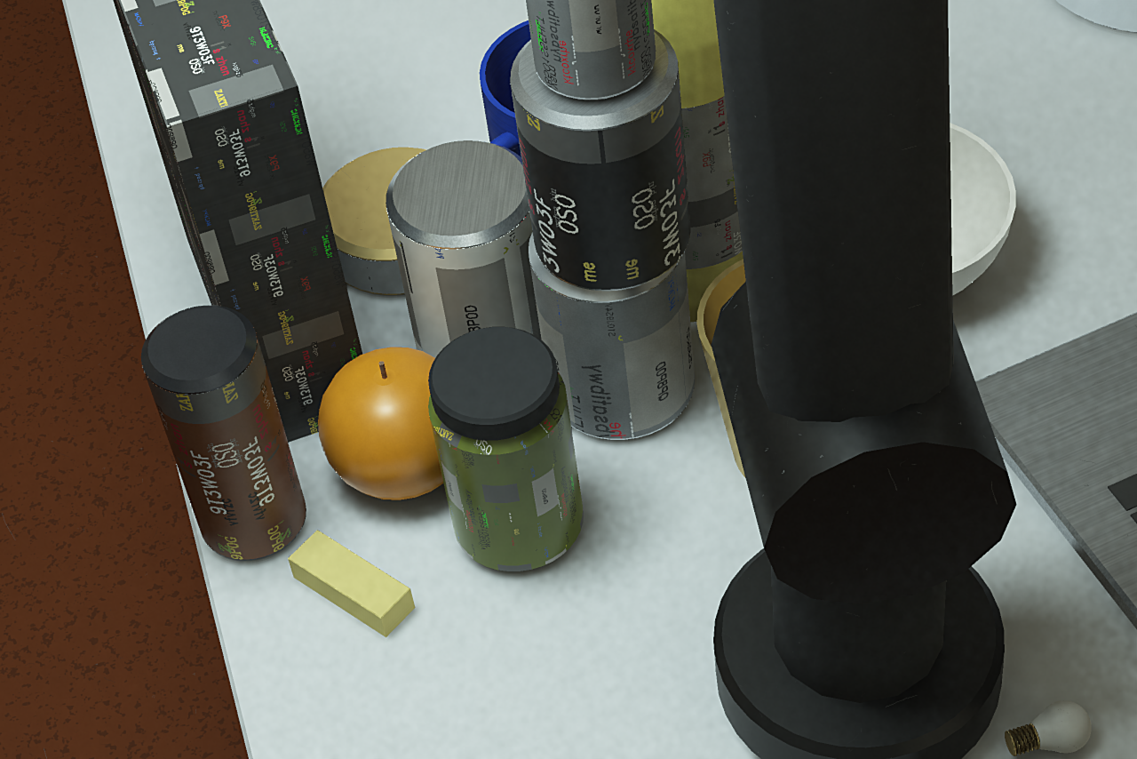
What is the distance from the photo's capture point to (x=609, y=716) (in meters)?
1.057

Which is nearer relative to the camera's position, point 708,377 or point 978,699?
point 978,699

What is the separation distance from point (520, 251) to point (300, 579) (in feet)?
0.627

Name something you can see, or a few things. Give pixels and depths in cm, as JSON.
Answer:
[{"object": "box", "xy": [247, 186], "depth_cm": 105.0}, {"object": "jar", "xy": [505, 448], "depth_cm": 104.1}]

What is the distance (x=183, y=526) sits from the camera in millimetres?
2067

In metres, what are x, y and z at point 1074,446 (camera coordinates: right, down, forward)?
(0.243, 0.032, 1.118)

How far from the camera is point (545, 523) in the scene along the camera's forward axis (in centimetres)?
108.7

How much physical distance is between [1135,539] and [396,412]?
0.350 m

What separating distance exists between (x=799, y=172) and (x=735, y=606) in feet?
1.066

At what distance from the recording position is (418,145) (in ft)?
4.319

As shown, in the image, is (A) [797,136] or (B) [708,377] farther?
(B) [708,377]

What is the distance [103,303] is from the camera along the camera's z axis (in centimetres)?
225.7

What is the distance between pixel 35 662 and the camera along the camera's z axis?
1.985m

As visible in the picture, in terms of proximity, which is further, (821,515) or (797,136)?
(821,515)

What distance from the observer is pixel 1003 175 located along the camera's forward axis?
3.904ft

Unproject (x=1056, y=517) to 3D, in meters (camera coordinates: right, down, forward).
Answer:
(0.230, 0.065, 1.096)

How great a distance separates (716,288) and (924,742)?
23.6 centimetres

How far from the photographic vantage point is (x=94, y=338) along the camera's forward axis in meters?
2.228
